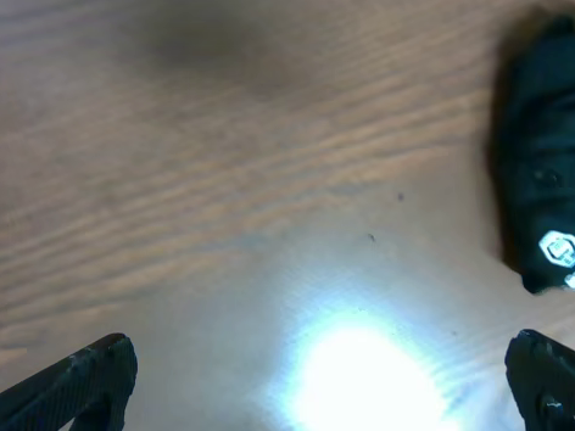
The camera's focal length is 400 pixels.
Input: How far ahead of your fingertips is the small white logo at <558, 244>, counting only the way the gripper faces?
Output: 6.3 inches
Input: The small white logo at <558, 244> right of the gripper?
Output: yes
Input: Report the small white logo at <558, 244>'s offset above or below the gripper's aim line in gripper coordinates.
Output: 2.6 inches down
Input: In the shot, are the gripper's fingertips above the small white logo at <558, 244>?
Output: no
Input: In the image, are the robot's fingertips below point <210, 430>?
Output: no
